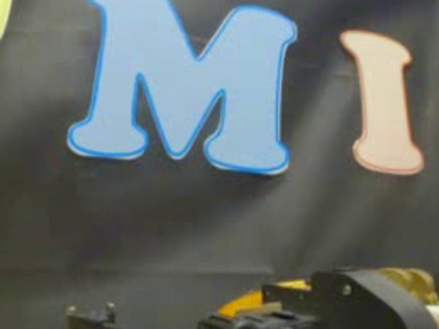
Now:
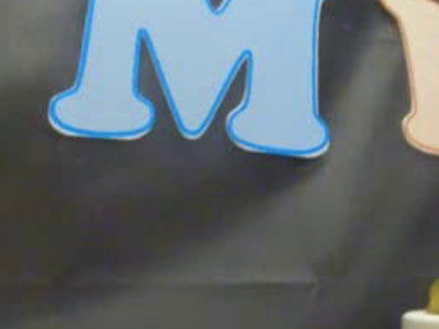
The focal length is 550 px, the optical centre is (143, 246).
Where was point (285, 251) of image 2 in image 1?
[249, 247]
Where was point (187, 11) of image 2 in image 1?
[175, 58]
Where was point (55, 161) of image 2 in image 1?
[72, 174]
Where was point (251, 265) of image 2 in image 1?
[222, 257]
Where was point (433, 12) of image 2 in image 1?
[390, 50]
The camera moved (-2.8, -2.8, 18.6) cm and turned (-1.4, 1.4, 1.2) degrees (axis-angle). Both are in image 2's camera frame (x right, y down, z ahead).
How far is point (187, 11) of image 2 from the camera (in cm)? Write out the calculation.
Match in image 1: (175, 58)
Lens distortion: too large to triangulate
Depth by eye ≈ 58.9 cm
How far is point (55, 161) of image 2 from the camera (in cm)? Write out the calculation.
Match in image 1: (72, 174)
Lens distortion: too large to triangulate
Depth by eye ≈ 55.6 cm
